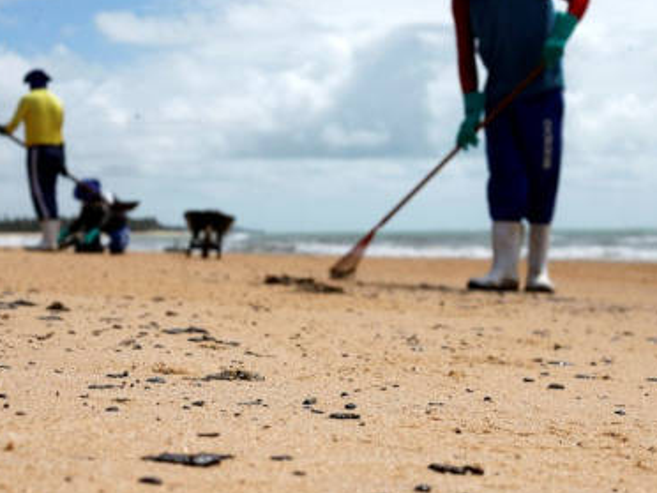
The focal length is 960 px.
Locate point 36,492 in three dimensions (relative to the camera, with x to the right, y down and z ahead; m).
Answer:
(-0.60, 0.50, 1.99)

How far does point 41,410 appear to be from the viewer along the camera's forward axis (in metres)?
2.79

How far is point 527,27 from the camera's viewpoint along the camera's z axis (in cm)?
856

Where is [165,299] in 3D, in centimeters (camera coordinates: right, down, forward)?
(-109, 35, 645)

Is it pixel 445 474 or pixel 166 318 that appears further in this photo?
pixel 166 318

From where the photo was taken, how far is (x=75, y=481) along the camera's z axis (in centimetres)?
208

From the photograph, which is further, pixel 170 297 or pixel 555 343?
pixel 170 297

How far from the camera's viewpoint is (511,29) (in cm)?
859

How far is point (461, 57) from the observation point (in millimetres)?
9075

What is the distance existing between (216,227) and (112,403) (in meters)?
11.3

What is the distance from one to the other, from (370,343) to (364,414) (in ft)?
5.93

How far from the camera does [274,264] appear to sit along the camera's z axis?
1401cm

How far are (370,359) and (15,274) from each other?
4.44 metres

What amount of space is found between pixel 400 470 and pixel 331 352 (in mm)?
2094

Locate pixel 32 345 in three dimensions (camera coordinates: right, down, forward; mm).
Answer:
(-1256, 420, 4099)

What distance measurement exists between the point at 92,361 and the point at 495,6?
19.8 ft

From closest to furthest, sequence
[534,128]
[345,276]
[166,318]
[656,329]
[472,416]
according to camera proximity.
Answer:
[472,416] < [166,318] < [656,329] < [534,128] < [345,276]

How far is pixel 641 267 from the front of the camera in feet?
54.5

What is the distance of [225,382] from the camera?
139 inches

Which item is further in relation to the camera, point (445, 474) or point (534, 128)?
point (534, 128)

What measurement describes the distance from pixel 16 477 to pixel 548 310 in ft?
19.3

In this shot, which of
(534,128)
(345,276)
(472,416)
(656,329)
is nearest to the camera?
(472,416)

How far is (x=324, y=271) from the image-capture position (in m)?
12.5
